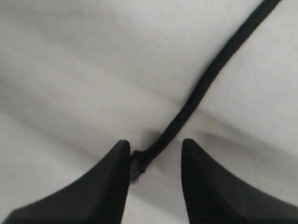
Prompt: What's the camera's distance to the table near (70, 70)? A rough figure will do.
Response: It's roughly 0.16 m from the lens.

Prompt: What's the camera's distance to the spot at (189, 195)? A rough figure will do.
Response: It's roughly 0.10 m from the lens.

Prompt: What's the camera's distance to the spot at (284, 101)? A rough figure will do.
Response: It's roughly 0.13 m from the lens.

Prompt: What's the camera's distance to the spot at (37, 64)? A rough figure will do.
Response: It's roughly 0.16 m from the lens.

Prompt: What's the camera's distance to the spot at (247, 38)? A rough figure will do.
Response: It's roughly 0.13 m from the lens.

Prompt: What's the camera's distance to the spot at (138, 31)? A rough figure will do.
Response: It's roughly 0.14 m from the lens.

